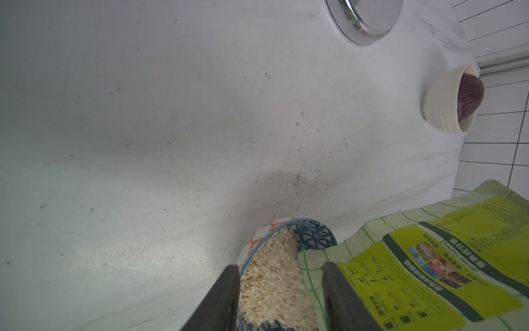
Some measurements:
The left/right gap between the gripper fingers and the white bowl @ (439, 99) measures 29 cm to the right.
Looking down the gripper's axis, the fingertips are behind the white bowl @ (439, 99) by 28 cm.
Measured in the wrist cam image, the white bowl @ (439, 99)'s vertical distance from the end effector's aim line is 4 cm up.
